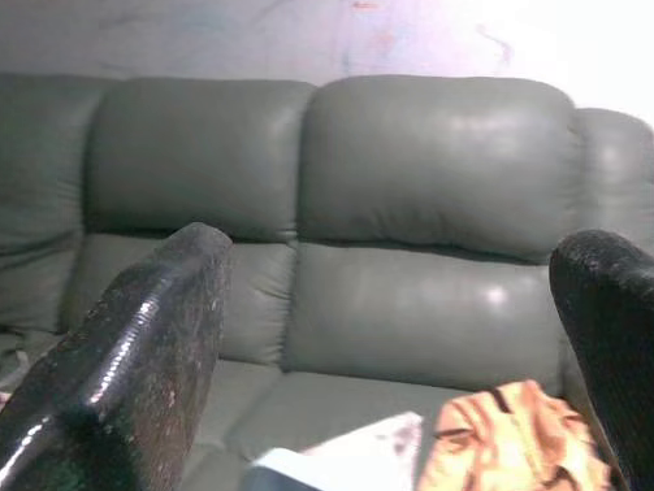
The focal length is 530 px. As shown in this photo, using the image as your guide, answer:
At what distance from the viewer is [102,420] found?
2.22 inches

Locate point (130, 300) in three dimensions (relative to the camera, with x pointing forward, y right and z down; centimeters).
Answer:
(6.8, -2.5, 0.7)

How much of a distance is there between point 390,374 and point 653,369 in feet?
3.048

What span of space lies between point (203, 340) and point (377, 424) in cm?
82.1

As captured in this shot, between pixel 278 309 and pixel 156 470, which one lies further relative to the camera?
pixel 278 309

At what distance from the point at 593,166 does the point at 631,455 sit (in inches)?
41.35

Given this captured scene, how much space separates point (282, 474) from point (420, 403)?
498 mm

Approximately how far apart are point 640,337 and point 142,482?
0.067 m

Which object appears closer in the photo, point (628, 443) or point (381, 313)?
point (628, 443)

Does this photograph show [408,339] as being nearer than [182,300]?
No

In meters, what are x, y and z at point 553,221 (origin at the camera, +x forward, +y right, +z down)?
(0.956, 0.418, -0.044)

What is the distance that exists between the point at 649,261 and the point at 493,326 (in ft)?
2.985

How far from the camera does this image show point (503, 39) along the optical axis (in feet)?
3.881

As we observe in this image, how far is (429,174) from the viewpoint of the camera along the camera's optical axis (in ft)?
3.197

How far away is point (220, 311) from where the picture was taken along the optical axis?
9.7 centimetres

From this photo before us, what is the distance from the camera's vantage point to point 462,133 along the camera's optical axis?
97.2 centimetres

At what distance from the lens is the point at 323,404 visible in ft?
2.980

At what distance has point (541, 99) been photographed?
3.297 ft

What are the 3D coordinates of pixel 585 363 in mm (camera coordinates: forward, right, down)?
(90, 45, 20)

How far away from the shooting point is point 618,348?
77mm

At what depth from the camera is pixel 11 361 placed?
1.012 m
